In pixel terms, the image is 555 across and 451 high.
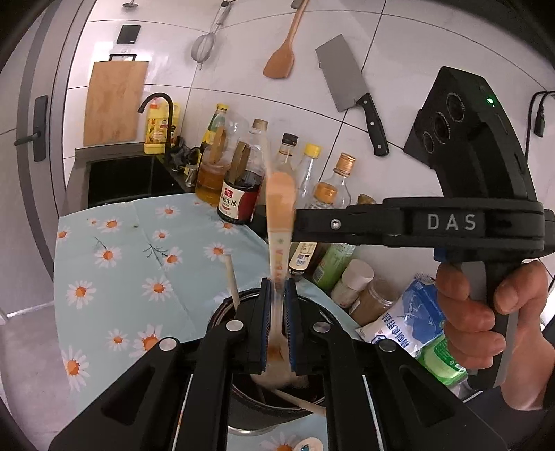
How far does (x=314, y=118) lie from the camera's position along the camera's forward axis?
0.423 m

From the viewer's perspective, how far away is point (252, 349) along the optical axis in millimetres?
71

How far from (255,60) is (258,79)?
8.0 cm

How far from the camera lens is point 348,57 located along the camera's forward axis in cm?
31.2

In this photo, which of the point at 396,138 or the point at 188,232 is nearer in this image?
the point at 396,138

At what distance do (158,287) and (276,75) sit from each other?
55.1 cm

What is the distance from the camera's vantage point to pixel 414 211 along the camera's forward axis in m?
0.070

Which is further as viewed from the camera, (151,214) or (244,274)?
(151,214)

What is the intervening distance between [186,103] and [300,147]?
2.395 feet

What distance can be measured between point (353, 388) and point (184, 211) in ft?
1.782

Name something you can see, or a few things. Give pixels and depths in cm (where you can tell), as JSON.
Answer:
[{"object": "cleaver", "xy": [350, 90], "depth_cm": 33.9}, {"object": "wooden spoon", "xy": [280, 208]}, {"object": "chopstick", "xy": [231, 281]}, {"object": "blue bag", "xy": [409, 323], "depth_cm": 30.3}, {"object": "dark round holder", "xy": [222, 314], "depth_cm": 14.3}, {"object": "daisy-print cloth", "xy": [132, 264], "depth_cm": 32.2}]

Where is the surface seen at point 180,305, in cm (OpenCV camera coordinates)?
(-15.4, 11.5, 29.8)

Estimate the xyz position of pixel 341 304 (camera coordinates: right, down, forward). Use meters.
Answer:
(0.122, 0.140, 0.389)

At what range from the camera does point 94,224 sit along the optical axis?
1.158ft

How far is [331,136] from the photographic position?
40.8cm

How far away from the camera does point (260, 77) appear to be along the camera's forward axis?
49.8 cm

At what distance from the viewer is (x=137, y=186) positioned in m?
0.797

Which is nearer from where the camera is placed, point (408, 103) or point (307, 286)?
point (408, 103)
